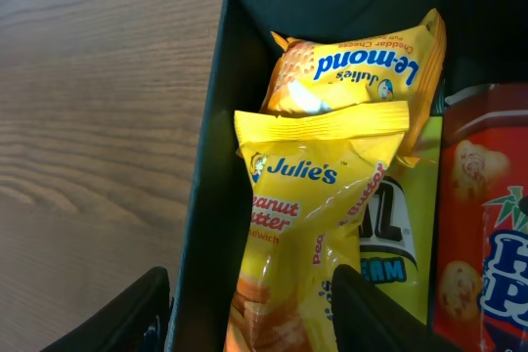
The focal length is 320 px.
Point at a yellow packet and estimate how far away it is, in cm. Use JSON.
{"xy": [382, 67], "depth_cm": 10.7}
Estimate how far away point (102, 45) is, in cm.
28.3
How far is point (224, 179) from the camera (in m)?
0.123
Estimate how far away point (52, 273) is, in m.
0.251
